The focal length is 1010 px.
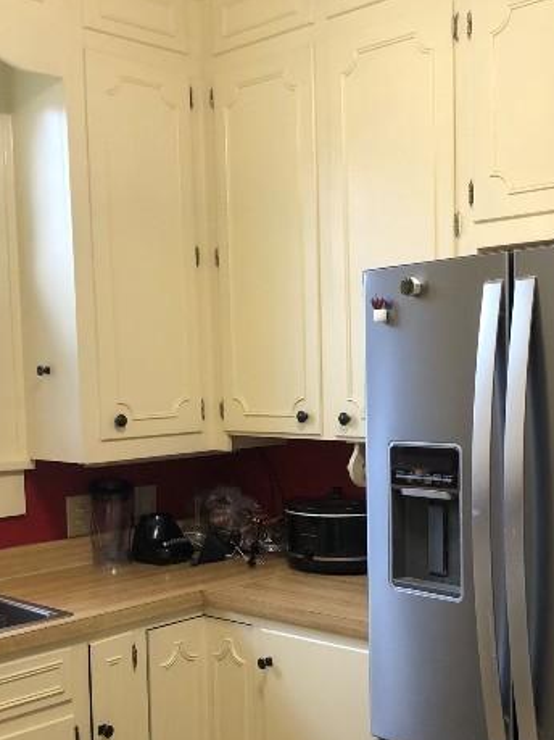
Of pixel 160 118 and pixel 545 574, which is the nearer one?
pixel 545 574

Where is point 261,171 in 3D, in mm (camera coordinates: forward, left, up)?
(2853, 41, 548)

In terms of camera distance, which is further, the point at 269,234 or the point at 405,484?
the point at 269,234

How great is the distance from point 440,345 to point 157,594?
1092 millimetres

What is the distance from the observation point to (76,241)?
2.73 meters

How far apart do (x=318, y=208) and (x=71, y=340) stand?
2.45 feet

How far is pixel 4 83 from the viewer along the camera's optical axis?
2893mm

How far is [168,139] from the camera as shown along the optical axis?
9.60ft

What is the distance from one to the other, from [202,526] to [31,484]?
55cm

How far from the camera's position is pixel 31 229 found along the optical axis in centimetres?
286

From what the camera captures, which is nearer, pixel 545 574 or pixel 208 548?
pixel 545 574

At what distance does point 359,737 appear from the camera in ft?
7.39

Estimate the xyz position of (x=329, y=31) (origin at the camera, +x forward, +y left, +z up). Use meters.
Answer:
(2.66, -0.14, 0.87)

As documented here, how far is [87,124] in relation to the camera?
275 centimetres

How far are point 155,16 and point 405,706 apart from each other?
1997mm

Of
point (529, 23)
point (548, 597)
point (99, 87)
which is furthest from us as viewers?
point (99, 87)

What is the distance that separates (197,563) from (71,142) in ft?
3.96

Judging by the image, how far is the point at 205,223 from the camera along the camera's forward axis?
300 cm

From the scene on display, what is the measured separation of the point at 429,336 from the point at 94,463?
1.20 metres

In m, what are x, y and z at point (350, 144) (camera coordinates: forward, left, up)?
(2.62, -0.19, 0.57)

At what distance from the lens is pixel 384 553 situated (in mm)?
1980

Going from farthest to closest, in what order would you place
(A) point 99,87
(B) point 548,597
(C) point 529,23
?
(A) point 99,87
(C) point 529,23
(B) point 548,597

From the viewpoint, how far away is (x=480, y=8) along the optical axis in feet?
7.63
